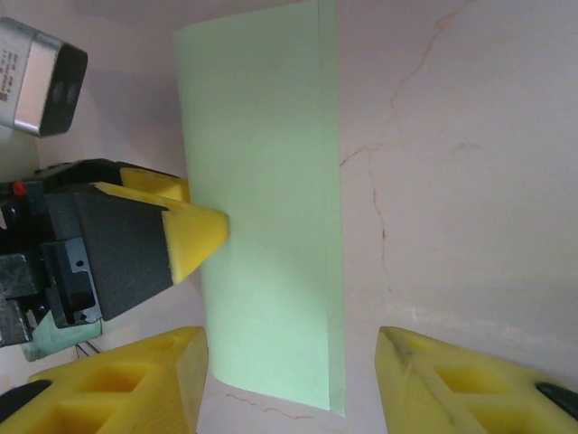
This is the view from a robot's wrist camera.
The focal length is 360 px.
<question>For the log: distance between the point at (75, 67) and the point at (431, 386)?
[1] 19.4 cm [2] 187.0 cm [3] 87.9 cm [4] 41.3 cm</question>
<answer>[1] 19.4 cm</answer>
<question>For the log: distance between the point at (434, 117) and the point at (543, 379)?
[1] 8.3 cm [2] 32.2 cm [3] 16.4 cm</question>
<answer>[1] 8.3 cm</answer>
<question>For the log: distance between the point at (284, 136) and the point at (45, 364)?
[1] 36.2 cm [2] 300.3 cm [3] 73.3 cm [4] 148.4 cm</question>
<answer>[3] 73.3 cm</answer>
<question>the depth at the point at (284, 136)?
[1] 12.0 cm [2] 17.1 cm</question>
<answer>[2] 17.1 cm</answer>
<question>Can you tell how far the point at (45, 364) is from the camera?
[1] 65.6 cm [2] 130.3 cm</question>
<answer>[1] 65.6 cm</answer>
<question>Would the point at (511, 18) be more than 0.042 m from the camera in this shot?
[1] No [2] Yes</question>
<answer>[2] Yes</answer>
